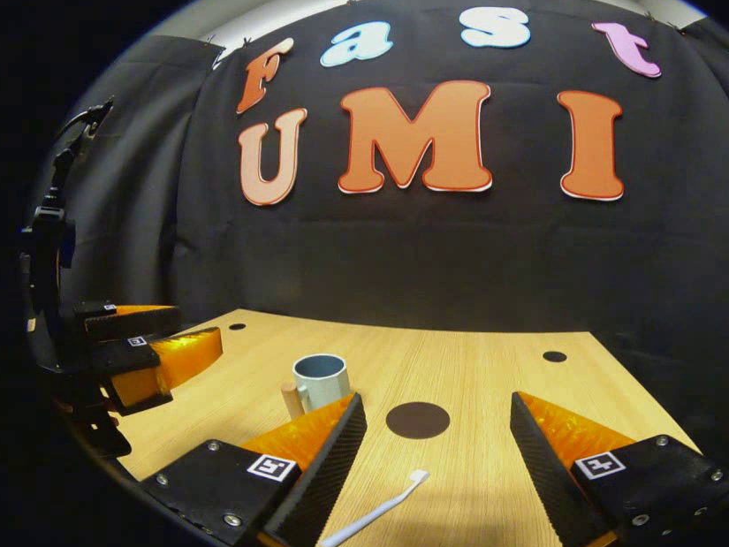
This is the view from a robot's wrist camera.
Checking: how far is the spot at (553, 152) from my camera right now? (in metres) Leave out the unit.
0.431
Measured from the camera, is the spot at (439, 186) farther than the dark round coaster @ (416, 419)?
yes
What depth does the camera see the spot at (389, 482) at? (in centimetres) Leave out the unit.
21.9
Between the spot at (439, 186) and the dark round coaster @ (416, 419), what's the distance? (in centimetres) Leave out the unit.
50.5
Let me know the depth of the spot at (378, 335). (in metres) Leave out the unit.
0.673
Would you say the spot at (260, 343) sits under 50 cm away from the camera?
no
